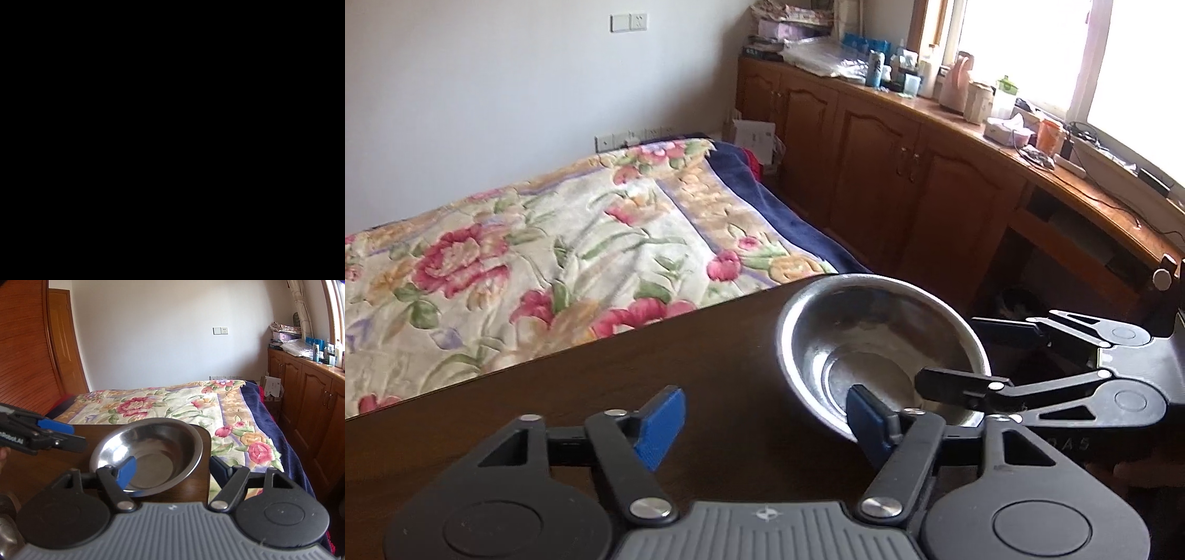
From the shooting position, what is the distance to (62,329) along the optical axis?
1.51m

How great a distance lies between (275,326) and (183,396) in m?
1.44

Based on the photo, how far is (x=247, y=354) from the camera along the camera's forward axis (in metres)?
1.69

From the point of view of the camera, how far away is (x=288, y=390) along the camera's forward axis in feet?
4.13

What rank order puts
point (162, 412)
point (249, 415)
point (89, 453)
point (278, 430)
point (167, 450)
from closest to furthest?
point (167, 450) < point (89, 453) < point (278, 430) < point (249, 415) < point (162, 412)

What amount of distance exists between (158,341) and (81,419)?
134.7 cm

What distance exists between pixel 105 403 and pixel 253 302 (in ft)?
6.39

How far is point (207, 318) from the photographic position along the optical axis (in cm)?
154.9

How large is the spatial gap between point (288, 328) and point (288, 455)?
4.926 ft

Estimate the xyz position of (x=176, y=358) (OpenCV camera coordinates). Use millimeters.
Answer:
(31, -761, 1873)

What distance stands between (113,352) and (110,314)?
0.55m

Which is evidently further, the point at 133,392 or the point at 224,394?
the point at 133,392

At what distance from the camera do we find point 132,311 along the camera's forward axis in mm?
1600

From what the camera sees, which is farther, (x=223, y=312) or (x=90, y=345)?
(x=90, y=345)

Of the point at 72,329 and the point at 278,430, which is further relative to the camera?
the point at 72,329

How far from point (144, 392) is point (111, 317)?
136.7 centimetres

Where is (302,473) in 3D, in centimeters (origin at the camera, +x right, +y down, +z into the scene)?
(46.1, 19.1, 40.6)

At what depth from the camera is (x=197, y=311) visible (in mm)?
1519

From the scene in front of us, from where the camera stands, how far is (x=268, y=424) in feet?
2.30

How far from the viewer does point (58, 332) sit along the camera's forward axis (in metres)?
1.45

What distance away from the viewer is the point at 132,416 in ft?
3.00

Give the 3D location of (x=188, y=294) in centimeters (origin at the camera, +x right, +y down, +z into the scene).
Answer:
(17.7, -145.5, 142.1)

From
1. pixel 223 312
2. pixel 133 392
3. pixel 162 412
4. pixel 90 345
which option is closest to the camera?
pixel 162 412
